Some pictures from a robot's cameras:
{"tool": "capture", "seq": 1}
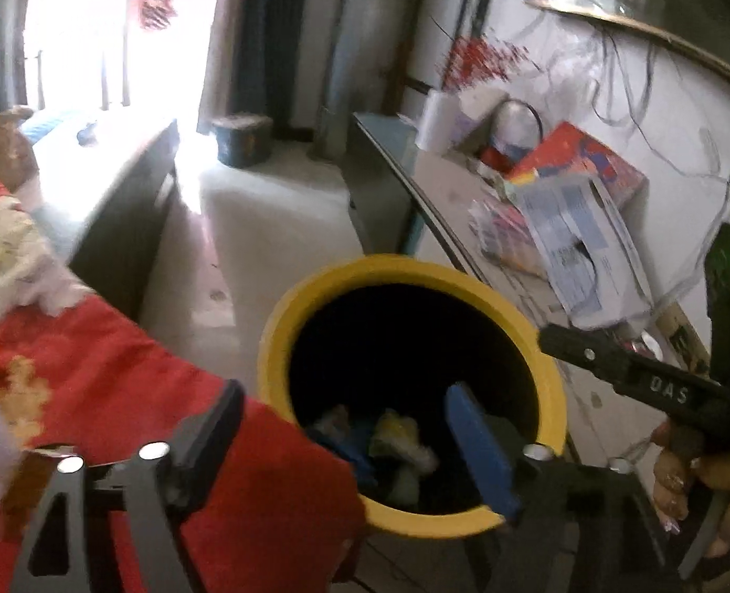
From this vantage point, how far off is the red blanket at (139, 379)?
Its depth is about 13.4 cm.

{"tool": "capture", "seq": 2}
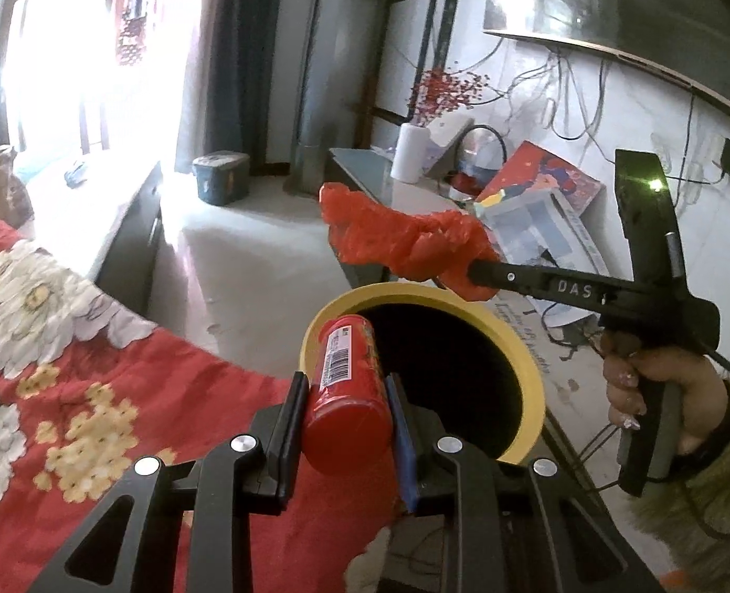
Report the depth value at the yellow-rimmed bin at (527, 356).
Estimated at 35.7 cm.

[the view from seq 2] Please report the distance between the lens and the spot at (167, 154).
Its depth is about 170.7 cm.

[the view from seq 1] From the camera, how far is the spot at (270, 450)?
12.3 cm from the camera.

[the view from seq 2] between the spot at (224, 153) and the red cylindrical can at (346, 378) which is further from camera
The spot at (224, 153) is more distant.

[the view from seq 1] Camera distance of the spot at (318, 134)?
Around 168.8 cm.

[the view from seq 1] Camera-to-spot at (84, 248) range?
Roughly 41.2 cm from the viewpoint.

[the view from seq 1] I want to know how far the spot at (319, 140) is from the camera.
Its depth is about 169.6 cm.

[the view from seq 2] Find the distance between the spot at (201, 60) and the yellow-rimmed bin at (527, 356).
Roughly 203.3 cm.

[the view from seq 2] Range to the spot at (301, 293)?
The spot at (301, 293) sits about 118.9 cm away.

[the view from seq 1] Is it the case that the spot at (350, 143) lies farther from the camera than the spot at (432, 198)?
yes

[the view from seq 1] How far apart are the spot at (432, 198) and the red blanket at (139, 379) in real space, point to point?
My estimate is 65.1 cm.

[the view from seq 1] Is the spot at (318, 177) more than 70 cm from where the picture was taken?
yes

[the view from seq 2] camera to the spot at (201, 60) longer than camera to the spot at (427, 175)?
yes

